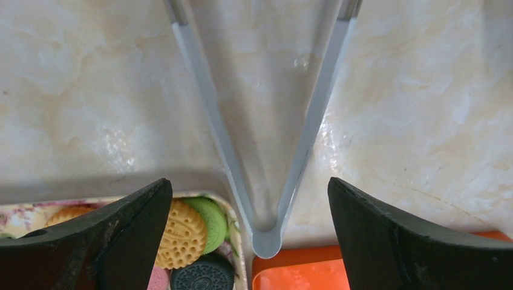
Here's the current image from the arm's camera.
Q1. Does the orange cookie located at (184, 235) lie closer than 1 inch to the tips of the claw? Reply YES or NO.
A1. NO

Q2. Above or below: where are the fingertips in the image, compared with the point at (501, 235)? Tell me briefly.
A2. The fingertips appear above the point at (501, 235) in the image.

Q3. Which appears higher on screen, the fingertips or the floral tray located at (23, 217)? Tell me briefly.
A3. In the photo, the fingertips appear higher than the floral tray located at (23, 217).

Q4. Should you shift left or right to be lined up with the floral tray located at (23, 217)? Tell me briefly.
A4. Left.

